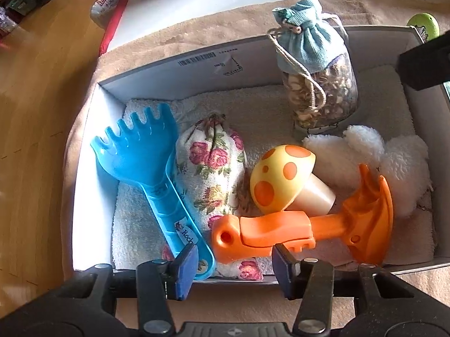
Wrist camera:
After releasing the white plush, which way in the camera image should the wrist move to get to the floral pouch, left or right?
left
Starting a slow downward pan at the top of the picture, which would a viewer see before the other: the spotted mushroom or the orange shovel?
the spotted mushroom
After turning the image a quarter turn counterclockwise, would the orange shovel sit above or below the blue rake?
above
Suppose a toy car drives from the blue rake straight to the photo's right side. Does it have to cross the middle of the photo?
yes
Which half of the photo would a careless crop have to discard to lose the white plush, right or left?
right
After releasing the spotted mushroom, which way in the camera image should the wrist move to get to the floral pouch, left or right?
left
